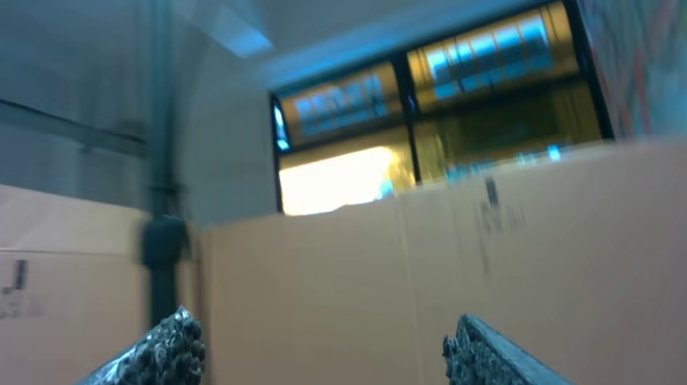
camera-nearest of the spot at [536, 227] and the spot at [100, 16] ... The spot at [536, 227]
the spot at [24, 9] vs the spot at [280, 279] nearer camera ... The spot at [280, 279]
distance camera to the spot at [552, 220] ... 0.85 m
d(the spot at [312, 48], the spot at [100, 16]) ... 1.81 m
nearer of the spot at [312, 48] and the spot at [216, 101] ... The spot at [312, 48]
